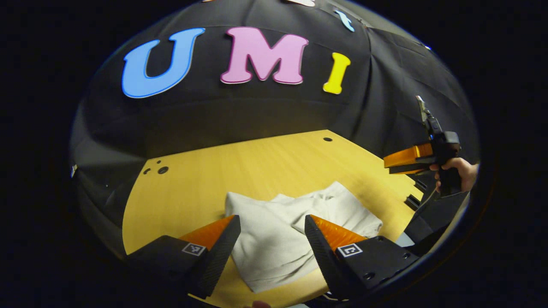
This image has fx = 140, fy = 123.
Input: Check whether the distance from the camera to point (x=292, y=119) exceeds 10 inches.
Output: yes
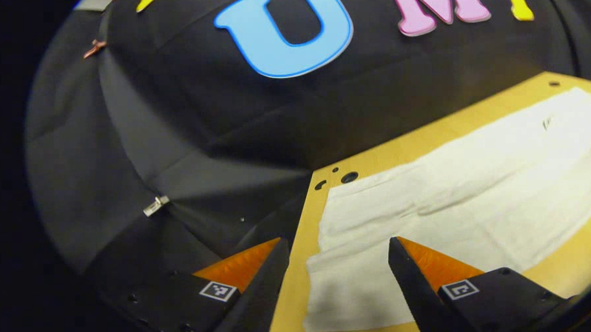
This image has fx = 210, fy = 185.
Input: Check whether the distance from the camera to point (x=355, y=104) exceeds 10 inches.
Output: yes
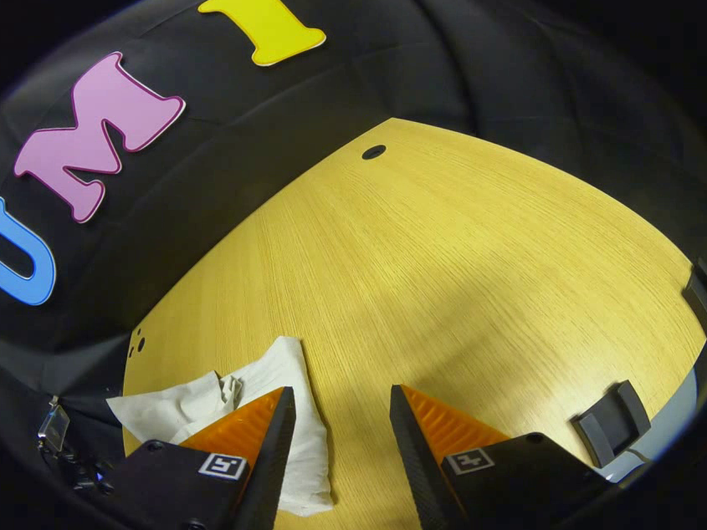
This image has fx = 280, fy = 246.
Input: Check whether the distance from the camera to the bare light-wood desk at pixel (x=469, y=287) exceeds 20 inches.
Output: no
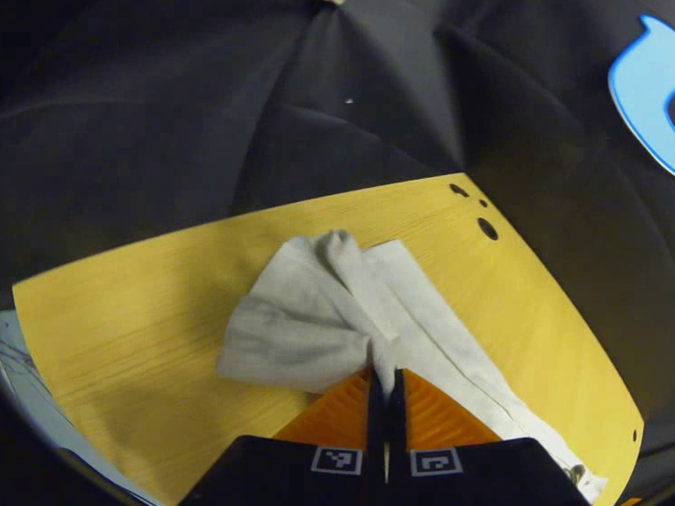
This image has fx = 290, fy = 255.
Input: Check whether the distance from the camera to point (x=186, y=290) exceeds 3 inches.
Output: yes
